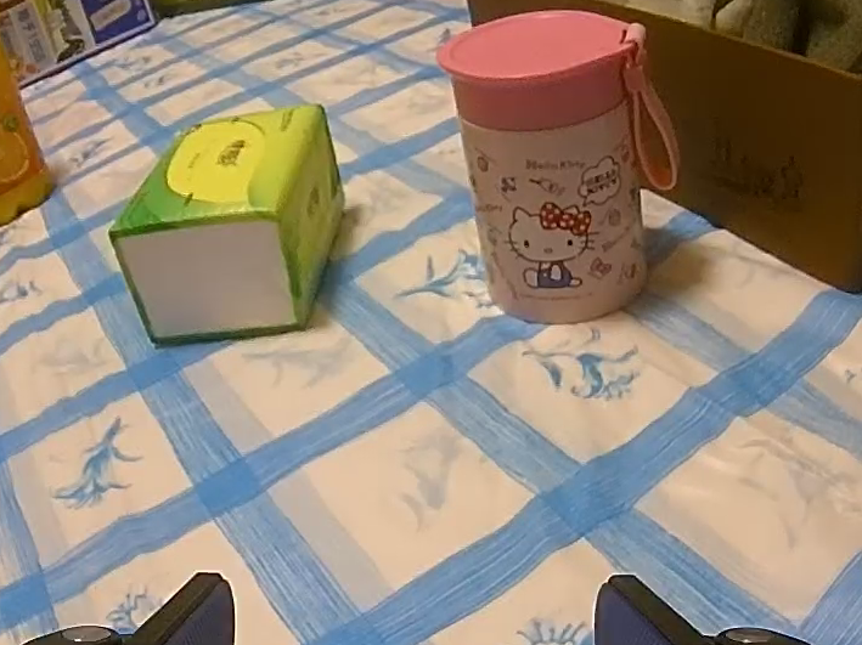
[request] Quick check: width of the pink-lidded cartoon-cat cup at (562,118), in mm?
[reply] 103 mm.
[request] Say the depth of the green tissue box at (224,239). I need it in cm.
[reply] 47.0 cm.
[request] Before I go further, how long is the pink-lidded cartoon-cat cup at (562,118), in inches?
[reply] 6.2 in.
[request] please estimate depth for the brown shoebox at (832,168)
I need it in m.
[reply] 0.397 m.
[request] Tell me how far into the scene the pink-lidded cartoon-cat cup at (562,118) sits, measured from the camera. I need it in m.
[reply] 0.395 m.
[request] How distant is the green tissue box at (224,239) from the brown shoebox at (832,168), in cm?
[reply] 31.1 cm.
